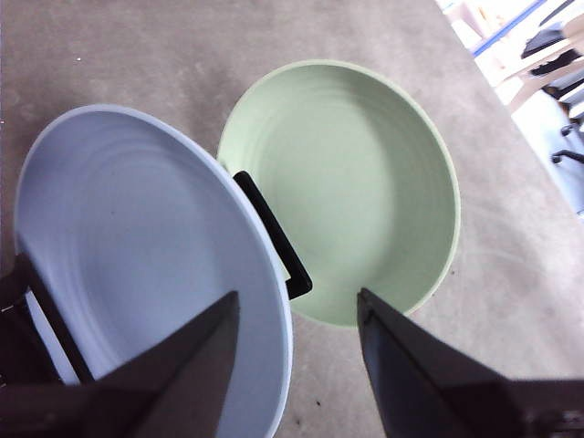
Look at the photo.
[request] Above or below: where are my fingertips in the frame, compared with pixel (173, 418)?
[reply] Above.
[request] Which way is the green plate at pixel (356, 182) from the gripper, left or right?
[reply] Right.
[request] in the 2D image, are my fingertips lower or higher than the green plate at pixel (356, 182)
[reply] Lower.
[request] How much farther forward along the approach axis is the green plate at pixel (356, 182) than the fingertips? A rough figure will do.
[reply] 20 centimeters.
